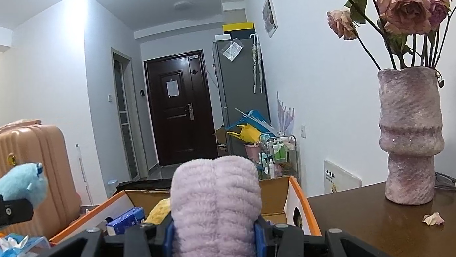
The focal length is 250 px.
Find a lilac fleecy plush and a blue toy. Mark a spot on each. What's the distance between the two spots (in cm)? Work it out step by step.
Lilac fleecy plush: at (215, 215), depth ≈ 11.0 cm
Blue toy: at (20, 182), depth ≈ 15.9 cm
Difference across the image ≈ 16.4 cm
Depth difference = 15.9 - 11.0 = 4.9 cm
Total distance = √(difference across the image² + depth difference²) = √(16.4² + 4.9²) = 17.1 cm
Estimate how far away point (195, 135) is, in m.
4.710
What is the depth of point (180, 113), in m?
4.635
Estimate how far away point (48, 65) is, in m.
2.325
